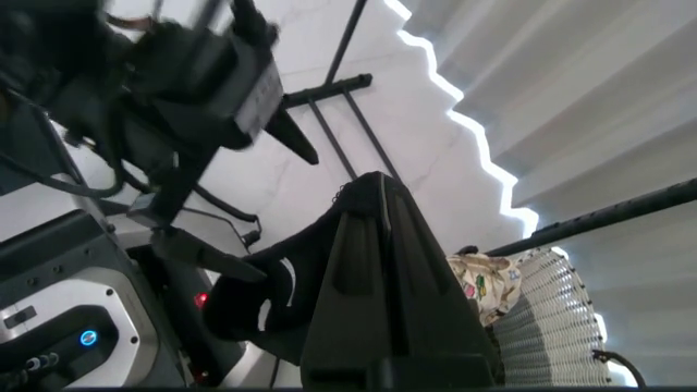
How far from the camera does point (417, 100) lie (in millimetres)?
1355

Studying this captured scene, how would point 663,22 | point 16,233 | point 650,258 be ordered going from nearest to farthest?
point 16,233 → point 663,22 → point 650,258

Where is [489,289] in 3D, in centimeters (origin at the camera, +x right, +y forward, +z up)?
(24.9, 60.5, -16.4)

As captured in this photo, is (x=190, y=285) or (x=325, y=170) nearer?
(x=190, y=285)

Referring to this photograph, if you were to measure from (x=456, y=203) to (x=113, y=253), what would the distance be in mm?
1075

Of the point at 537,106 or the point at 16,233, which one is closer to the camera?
the point at 16,233

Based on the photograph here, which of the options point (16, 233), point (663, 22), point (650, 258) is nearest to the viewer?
point (16, 233)

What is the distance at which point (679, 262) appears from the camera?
1.023 metres

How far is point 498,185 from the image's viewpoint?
133.6 cm

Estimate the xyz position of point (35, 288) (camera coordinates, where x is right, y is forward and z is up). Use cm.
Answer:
(-33.6, 37.6, -10.2)

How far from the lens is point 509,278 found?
0.580 m

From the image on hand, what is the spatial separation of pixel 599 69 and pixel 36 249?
131.2 cm

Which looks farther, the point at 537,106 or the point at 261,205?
the point at 537,106

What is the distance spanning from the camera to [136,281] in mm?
415

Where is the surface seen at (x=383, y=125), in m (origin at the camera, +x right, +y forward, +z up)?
(0.138, 1.265, 0.245)

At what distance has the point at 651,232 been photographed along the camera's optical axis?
1.064 meters

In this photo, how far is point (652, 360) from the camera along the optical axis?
118.6 centimetres

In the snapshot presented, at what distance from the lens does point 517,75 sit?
1.237 metres

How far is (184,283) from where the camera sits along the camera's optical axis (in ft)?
2.236

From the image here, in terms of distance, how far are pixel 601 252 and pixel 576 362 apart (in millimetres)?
687

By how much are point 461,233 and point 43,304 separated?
1.111 meters

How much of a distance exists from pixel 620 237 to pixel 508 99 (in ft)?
1.988

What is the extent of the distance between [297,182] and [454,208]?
558 mm
